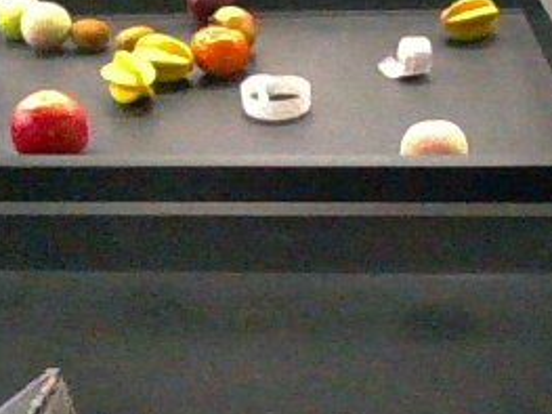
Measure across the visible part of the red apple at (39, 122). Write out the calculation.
Real size ≈ 9.8 cm
Opposite edges: (11, 122), (87, 122)
Size in the image = 87 - 11 = 76 px
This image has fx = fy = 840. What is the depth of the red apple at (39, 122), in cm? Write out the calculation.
Depth = focal length × real size / size in the image = 840 × 9.8 / 76 = 108.3 cm
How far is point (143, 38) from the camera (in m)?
1.400
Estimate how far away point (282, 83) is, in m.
1.287
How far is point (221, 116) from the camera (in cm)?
126.3
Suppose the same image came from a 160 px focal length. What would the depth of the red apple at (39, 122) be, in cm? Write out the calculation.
Depth = focal length × real size / size in the image = 160 × 9.8 / 76 = 20.6 cm
